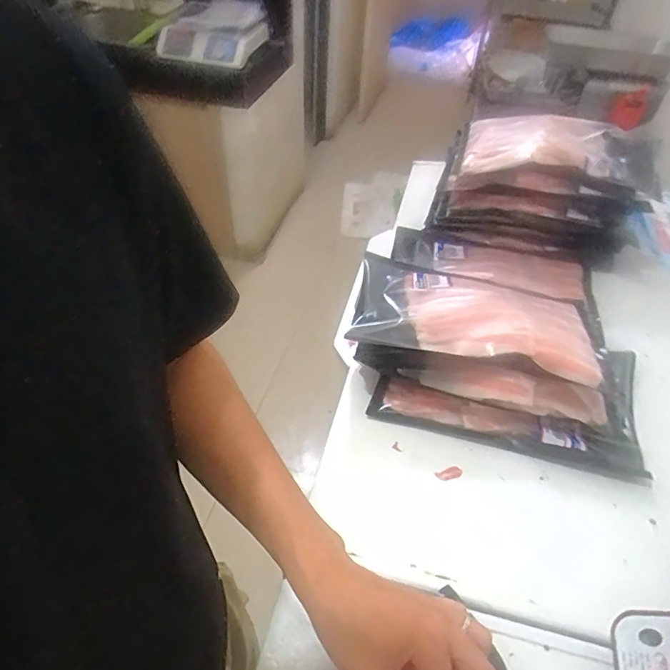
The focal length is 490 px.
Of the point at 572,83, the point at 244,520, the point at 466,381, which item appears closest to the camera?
the point at 244,520

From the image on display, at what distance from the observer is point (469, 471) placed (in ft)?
1.72

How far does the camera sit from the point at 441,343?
55.8 cm

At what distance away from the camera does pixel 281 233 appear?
246.9 cm

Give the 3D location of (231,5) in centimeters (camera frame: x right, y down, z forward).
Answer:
(-39.0, -123.6, 185.1)

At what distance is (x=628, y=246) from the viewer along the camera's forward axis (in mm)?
727

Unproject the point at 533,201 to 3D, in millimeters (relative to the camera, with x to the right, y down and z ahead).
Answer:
(289, -195, 718)

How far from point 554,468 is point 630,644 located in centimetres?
17.5

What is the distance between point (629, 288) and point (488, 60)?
5.322ft

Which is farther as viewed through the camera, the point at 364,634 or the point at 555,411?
the point at 555,411

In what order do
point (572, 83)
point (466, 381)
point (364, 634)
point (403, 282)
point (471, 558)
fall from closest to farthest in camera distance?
1. point (364, 634)
2. point (471, 558)
3. point (466, 381)
4. point (403, 282)
5. point (572, 83)

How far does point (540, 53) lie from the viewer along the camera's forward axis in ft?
5.55

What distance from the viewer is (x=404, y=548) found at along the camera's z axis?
507 millimetres

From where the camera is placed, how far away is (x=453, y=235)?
0.78 m

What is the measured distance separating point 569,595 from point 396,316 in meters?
0.34

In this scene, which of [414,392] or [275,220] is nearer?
[414,392]

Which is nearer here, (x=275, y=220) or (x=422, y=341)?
(x=422, y=341)

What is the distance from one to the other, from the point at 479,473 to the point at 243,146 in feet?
7.09

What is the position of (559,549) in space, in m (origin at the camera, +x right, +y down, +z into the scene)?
(0.225, 0.215, 0.495)

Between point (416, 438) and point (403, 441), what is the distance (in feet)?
0.05

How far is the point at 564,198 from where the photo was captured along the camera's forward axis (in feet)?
2.31

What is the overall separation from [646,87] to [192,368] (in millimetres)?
1633

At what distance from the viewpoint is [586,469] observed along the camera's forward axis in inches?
20.70
